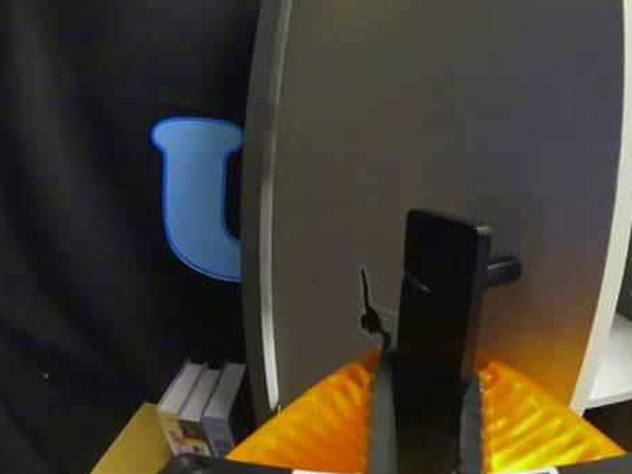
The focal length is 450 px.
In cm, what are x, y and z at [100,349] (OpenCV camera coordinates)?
(-46.3, 28.2, 83.2)

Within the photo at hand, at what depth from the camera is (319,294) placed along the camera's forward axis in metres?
0.274

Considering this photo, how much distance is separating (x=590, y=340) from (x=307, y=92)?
0.224 m

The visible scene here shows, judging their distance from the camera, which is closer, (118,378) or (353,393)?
(353,393)

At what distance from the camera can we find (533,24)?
0.115 metres

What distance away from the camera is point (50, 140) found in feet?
2.240

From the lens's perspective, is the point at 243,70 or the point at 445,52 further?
the point at 243,70

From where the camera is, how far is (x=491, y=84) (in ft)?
0.440

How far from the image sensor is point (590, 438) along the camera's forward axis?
0.253ft

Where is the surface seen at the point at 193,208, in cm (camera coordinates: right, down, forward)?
(-21.8, -4.9, 76.6)

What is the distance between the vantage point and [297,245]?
0.967 ft

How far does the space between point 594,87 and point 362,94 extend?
0.126 m

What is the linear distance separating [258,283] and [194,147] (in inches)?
18.29

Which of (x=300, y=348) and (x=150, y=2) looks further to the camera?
(x=150, y=2)

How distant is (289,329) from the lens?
1.077 ft

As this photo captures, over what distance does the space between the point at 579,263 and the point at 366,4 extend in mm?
178

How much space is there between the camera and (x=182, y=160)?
2.415ft

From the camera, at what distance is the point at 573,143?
0.111 meters

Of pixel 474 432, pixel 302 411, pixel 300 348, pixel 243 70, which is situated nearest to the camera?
pixel 474 432

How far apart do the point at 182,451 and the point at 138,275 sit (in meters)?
0.374

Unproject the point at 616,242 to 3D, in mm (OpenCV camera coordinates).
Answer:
(82, 5, 104)

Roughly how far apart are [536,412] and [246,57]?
73.3 cm

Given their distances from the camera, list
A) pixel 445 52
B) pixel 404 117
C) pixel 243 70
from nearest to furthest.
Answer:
pixel 445 52 → pixel 404 117 → pixel 243 70
